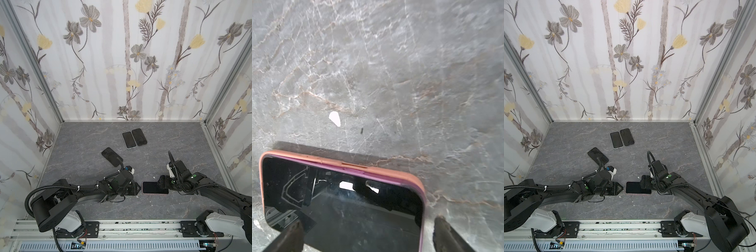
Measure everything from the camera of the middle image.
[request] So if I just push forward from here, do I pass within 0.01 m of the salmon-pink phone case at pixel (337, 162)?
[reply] No.
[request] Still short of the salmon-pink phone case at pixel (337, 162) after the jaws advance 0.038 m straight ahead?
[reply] Yes.
